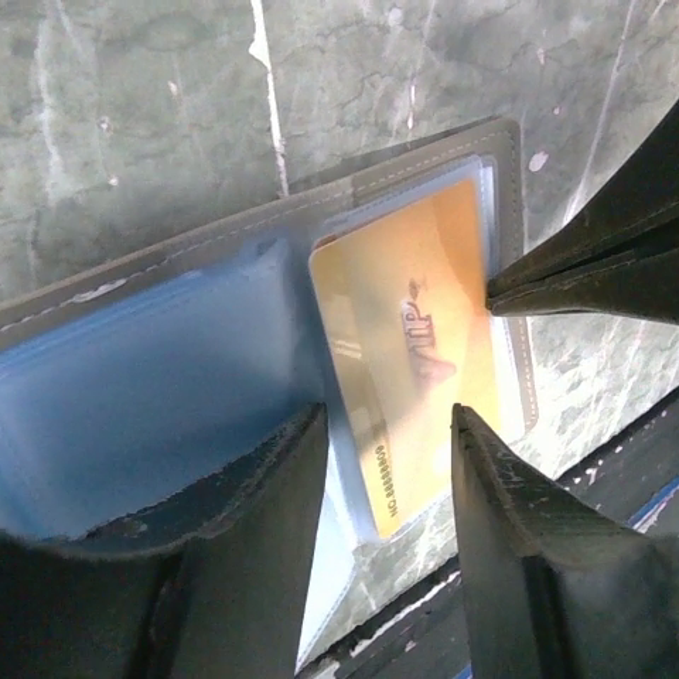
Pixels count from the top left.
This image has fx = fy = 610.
remaining fingertip advance to the gold credit card near (398, 272) (cm): 2.5
TCP lateral offset to the gold credit card near (398, 272) (cm; use signs: + is right): +0.3
